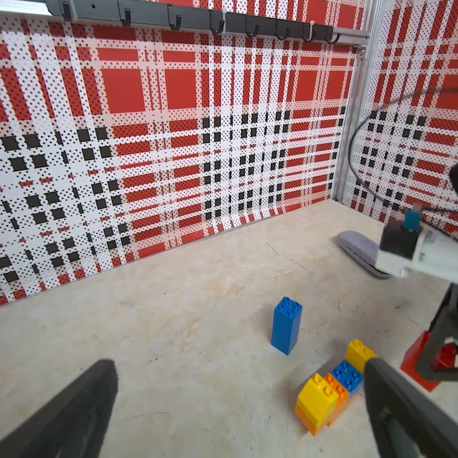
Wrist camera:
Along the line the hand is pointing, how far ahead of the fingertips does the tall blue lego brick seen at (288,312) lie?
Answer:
22.1 centimetres
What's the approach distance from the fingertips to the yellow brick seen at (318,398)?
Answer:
11.6 centimetres
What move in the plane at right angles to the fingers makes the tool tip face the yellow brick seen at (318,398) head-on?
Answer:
right by 9.3 centimetres, down by 20.8 centimetres
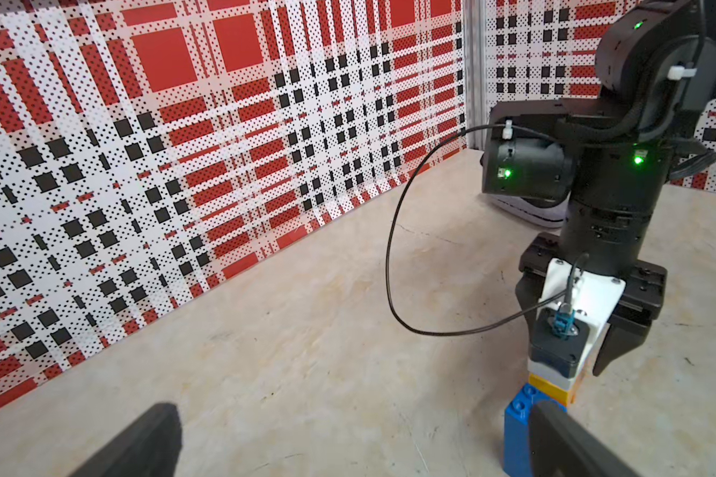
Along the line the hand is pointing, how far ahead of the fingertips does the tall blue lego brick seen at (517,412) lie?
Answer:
11.4 centimetres
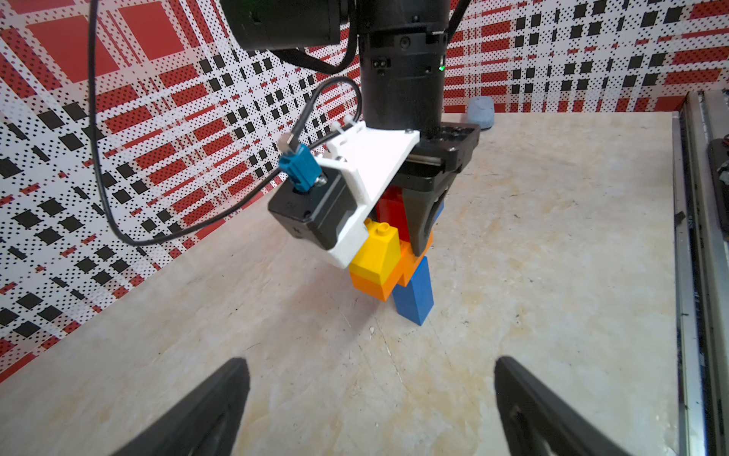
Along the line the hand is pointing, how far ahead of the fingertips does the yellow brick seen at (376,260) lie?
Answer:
9.2 centimetres
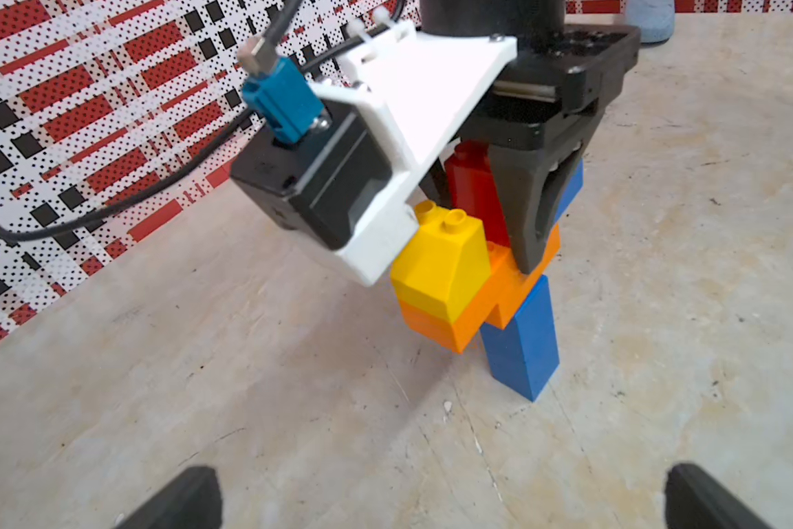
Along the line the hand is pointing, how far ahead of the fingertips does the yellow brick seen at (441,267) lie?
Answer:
9.4 centimetres
